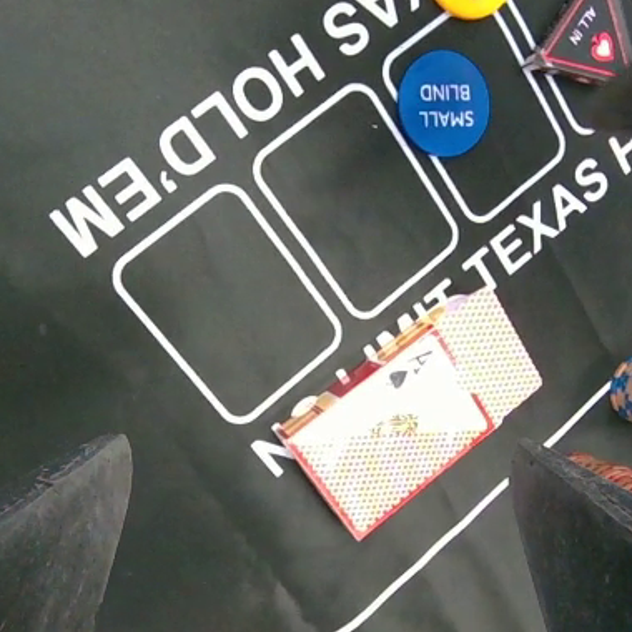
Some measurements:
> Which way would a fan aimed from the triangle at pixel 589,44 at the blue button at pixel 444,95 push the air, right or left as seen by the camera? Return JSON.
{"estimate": "left"}
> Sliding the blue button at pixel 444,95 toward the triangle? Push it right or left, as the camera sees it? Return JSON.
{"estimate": "right"}
